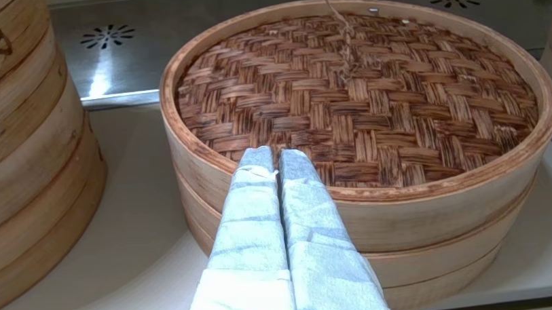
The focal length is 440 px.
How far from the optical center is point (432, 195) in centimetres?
23.5

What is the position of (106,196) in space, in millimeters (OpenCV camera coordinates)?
(-154, 37, 387)

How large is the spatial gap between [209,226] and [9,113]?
14.7 centimetres

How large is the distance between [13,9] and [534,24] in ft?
2.042

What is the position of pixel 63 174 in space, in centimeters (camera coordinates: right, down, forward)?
(-16.0, 1.5, 31.9)

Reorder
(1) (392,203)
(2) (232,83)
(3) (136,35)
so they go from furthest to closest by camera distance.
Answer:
(3) (136,35) > (2) (232,83) > (1) (392,203)

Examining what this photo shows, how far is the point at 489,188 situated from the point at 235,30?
0.236 metres

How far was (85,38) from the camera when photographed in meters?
0.617

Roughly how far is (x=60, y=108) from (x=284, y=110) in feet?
0.538

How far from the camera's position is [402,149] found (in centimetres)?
26.8

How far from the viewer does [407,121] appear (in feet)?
0.946

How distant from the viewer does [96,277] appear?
327mm

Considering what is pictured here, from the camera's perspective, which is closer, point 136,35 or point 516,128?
point 516,128

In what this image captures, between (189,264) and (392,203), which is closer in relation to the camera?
(392,203)

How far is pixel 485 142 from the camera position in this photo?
27.3 cm

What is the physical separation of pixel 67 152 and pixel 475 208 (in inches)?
11.00

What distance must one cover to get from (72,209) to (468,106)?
11.66 inches

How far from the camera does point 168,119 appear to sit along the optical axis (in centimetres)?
27.9

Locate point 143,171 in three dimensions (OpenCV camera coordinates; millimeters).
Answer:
(-125, 16, 408)

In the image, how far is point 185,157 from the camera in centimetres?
26.8

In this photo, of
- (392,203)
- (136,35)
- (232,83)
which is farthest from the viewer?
(136,35)

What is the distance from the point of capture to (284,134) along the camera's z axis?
27.9 centimetres

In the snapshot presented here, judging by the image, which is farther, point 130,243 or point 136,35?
point 136,35
